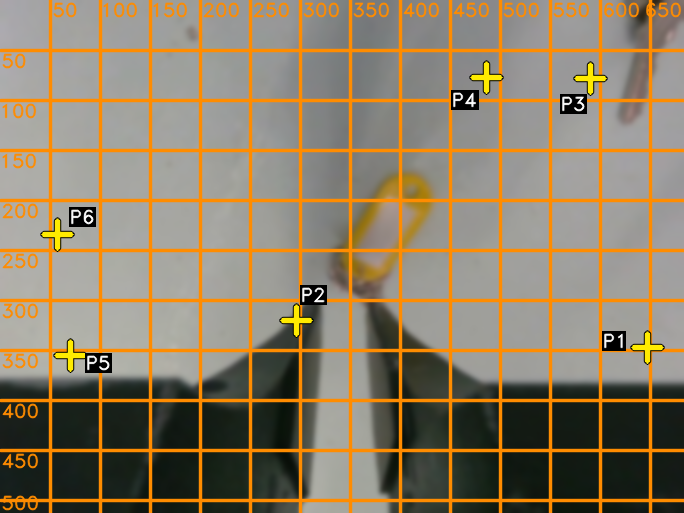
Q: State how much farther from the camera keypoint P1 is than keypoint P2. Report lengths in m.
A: roughly 0.092 m
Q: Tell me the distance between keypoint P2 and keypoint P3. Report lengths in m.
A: roughly 0.134 m
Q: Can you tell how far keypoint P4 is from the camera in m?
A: roughly 0.147 m
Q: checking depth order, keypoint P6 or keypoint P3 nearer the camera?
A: keypoint P3
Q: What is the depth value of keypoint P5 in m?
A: roughly 0.202 m
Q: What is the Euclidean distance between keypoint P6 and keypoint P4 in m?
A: roughly 0.179 m
